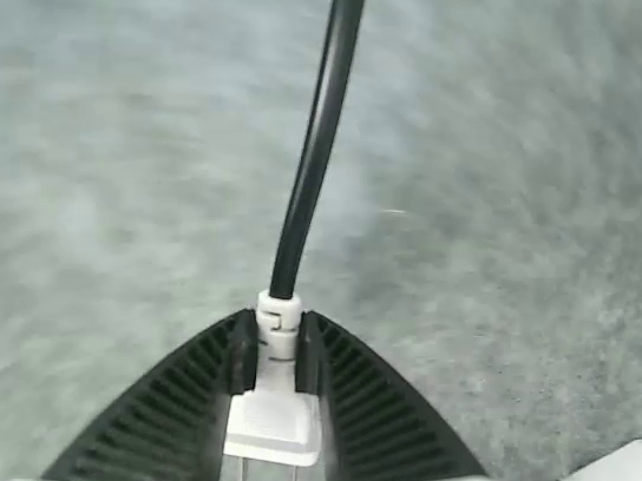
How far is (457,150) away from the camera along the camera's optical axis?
17.1 cm

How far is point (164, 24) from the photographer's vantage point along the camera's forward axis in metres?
0.151

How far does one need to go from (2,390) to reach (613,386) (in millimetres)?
221

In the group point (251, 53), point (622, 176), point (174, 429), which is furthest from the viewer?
point (622, 176)

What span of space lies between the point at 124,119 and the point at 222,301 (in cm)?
6.7

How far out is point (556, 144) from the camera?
172 millimetres

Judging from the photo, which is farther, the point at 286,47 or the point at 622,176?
the point at 622,176

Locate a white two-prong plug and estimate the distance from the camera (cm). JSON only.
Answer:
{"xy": [272, 417], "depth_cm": 12.6}

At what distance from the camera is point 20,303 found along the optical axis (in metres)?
0.176

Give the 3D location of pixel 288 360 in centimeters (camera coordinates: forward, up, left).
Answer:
(12.5, -2.8, 0.8)

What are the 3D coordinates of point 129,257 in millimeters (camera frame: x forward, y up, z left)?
(174, -6, 63)

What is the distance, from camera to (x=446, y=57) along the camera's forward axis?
16.1 cm

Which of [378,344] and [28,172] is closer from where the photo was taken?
[28,172]

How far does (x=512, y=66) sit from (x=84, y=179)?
13.5 cm

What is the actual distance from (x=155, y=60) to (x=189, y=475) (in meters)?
0.118

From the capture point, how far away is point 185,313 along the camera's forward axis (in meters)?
0.182

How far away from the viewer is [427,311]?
0.189 metres

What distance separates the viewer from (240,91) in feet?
0.521
